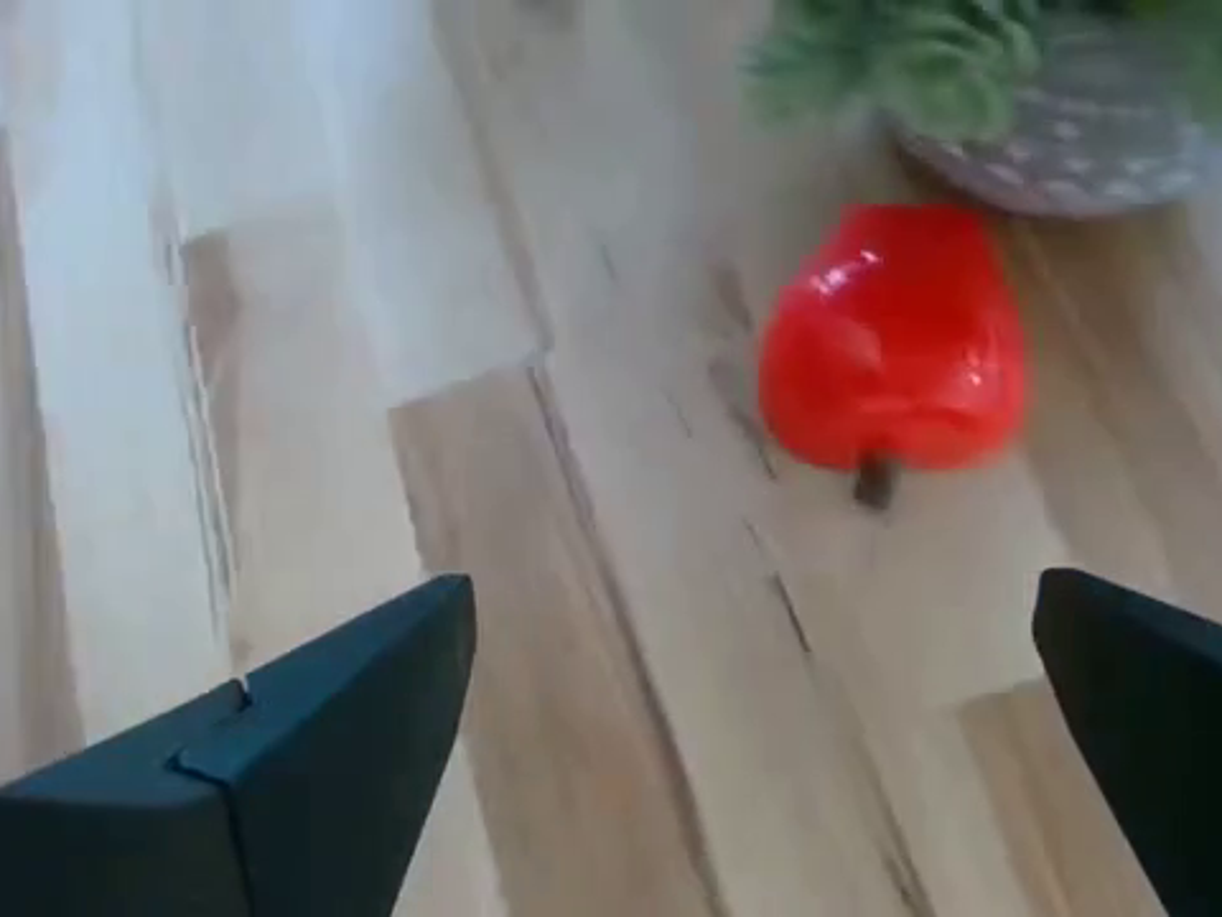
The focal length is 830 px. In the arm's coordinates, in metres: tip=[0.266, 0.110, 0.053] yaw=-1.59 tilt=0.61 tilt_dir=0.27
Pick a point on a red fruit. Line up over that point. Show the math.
Red fruit: at (889, 370)
Going straight down, the gripper lands at: (805, 613)
Offset right in the picture ≈ 0.019 m
Offset up in the picture ≈ 0.045 m
Picture right, in the arm's axes = (cos(yaw), sin(yaw)) = (cos(-1.59), sin(-1.59)) = (-0.019, -1.000)
Picture up, in the arm's axes = (-sin(yaw), cos(yaw)) = (1.000, -0.019)
Move = offset right × picture right + offset up × picture up = 0.019 × (-0.019, -1.000) + 0.045 × (1.000, -0.019) = (0.045, -0.020) m
Goal = tip + move = (0.266, 0.110) + (0.045, -0.020) = (0.311, 0.090) m
Length of the move = √(0.045² + (-0.020)²) = 0.049 m
Lined up before the move (within 0.02 m)? 0.049 ≥ 0.02, so no
